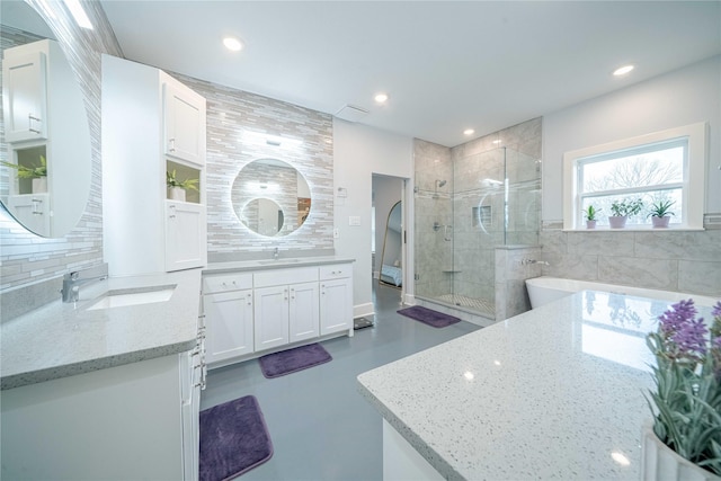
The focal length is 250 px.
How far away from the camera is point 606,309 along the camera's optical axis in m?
1.18

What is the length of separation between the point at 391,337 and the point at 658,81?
374cm

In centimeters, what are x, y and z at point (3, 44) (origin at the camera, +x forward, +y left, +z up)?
(86, 125, 69)

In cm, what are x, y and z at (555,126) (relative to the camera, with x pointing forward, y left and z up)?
(313, -248, 144)

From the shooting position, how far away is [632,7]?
169cm

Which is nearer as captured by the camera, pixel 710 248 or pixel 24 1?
pixel 24 1

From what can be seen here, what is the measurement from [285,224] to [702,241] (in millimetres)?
4047

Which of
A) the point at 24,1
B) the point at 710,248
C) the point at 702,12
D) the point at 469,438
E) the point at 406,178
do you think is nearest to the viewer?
the point at 469,438

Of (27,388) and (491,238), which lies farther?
(491,238)

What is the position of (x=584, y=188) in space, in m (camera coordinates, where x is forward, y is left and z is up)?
(3.02, -2.73, 0.63)

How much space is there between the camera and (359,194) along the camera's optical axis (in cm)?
347

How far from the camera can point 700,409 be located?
0.31 meters

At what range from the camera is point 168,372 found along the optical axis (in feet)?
2.52

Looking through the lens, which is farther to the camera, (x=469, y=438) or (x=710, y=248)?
(x=710, y=248)

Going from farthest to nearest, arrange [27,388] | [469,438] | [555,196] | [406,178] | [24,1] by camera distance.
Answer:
[406,178]
[555,196]
[24,1]
[27,388]
[469,438]

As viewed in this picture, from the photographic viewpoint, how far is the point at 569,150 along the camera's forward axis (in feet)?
9.91

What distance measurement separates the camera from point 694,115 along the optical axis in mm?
2260

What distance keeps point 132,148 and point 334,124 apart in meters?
2.13

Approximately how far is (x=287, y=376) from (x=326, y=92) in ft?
9.30

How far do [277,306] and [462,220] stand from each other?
3.15m

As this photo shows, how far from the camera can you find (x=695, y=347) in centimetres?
34

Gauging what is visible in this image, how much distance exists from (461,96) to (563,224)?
2025mm

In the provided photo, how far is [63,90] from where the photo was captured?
3.97ft
